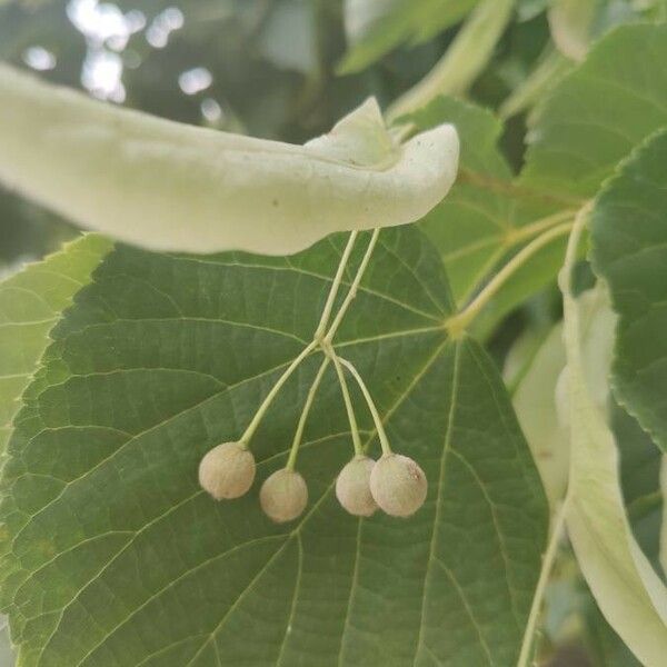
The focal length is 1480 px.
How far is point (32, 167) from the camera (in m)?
0.131
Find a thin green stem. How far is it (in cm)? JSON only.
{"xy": [503, 278], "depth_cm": 21.0}
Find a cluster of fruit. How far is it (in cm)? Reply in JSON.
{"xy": [292, 491], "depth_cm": 18.4}
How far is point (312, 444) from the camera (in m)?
0.195
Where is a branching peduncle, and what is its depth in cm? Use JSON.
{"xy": [326, 349], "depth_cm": 18.6}
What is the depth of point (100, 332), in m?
0.189
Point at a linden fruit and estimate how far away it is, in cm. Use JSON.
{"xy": [398, 485], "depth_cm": 17.6}
